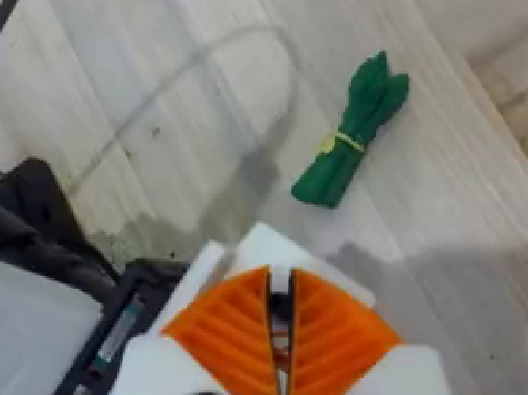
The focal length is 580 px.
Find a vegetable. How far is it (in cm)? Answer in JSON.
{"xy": [353, 130], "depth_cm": 35.3}
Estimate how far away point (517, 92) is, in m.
0.346
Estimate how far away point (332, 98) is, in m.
0.376
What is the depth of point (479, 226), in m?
0.352
